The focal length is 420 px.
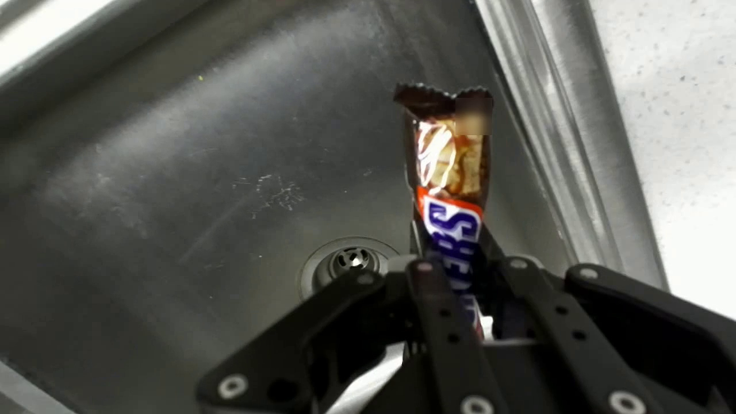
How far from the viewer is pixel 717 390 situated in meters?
0.09

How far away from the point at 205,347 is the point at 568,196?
0.38 meters

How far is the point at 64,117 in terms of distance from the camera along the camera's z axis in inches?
13.01

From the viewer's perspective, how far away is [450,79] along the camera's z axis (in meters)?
0.34

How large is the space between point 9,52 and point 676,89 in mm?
345

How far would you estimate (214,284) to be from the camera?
1.350 ft

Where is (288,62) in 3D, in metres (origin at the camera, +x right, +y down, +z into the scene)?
(-0.065, -0.109, 0.330)

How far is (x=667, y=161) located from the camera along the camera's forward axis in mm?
256

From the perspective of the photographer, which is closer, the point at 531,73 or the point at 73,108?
the point at 531,73

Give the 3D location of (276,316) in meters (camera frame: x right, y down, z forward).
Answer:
(-0.100, 0.119, 0.438)

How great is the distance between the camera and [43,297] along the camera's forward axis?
1.081ft

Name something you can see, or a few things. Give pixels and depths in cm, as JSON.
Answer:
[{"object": "brown packet", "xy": [452, 172], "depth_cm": 14.2}]

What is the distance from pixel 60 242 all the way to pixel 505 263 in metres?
0.39

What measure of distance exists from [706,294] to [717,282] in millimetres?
11

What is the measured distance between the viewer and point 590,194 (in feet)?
0.85

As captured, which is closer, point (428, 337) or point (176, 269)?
point (428, 337)

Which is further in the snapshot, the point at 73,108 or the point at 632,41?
the point at 73,108

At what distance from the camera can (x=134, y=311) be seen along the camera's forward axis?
1.313 feet
